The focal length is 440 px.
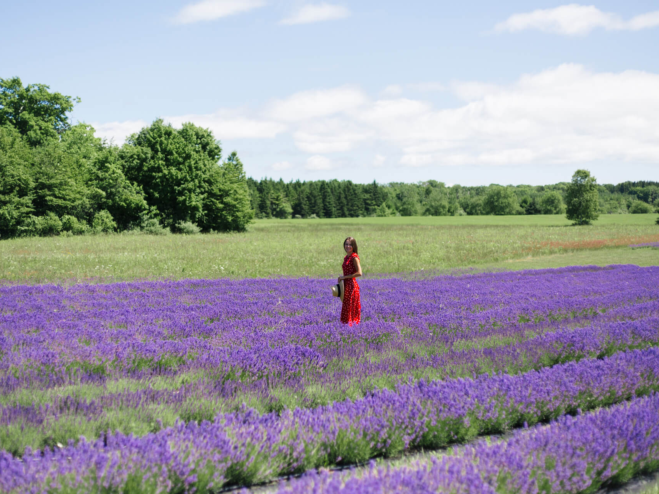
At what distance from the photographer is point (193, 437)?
321 centimetres

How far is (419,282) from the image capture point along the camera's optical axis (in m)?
14.6

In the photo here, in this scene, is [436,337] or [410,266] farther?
[410,266]

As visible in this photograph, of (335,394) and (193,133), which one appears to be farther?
(193,133)

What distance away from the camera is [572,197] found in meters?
70.1

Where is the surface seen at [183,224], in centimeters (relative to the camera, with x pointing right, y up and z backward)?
(-1425, 215, -4204)

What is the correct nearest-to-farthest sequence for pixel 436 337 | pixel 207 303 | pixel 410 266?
pixel 436 337, pixel 207 303, pixel 410 266

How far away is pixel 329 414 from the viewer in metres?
3.81

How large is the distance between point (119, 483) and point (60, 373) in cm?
264

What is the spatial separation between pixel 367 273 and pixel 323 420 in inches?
578

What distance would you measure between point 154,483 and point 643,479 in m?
3.78

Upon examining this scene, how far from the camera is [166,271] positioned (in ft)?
55.5

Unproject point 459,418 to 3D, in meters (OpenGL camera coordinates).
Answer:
(1.20, -1.59, -4.07)

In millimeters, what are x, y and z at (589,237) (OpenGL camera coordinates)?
(23051, 829, -39412)

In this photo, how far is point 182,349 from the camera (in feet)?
18.3

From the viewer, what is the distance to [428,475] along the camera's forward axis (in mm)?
2873

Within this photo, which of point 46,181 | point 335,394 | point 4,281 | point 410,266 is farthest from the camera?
point 46,181

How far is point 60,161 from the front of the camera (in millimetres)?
35582

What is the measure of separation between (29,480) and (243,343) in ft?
12.2

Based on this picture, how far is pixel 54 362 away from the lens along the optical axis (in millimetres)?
4821

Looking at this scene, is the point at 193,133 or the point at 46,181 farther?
the point at 193,133

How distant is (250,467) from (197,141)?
48812mm

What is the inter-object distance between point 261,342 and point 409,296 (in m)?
5.80
